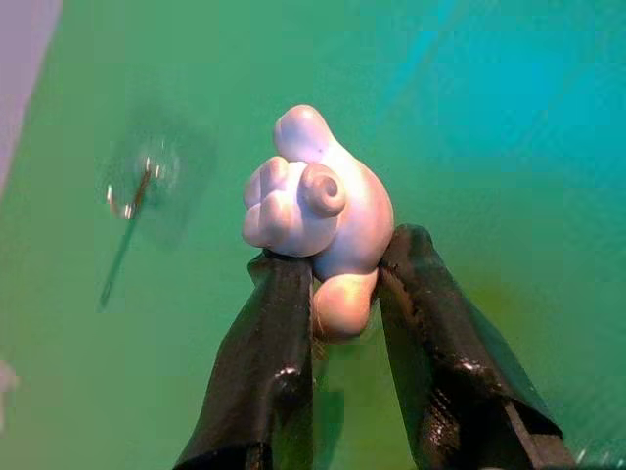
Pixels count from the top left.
- How far off is the point at (474, 142) from the point at (447, 183)?
A. 2.7 cm B. 10.9 cm C. 5.4 cm D. 1.3 cm
- D. 1.3 cm
- does the point at (579, 95) sit further than 8 cm away from the lens
A. No B. Yes
- B. Yes
- Taking 7 cm as the threshold, is the point at (447, 183) beyond it from the camera?
A. Yes B. No
- A. Yes
- From where this photo was taken, how far away is the point at (356, 313)?
A. 8.5 cm B. 1.6 cm C. 2.8 cm D. 4.8 cm
- A. 8.5 cm
- From this vantage point, how far off is the point at (474, 142)?
A. 5.7 cm B. 10.8 cm C. 3.0 cm
- B. 10.8 cm
- How much distance lies between the point at (356, 313) and the point at (512, 145), point to point?
A. 6.3 cm B. 3.3 cm
- A. 6.3 cm
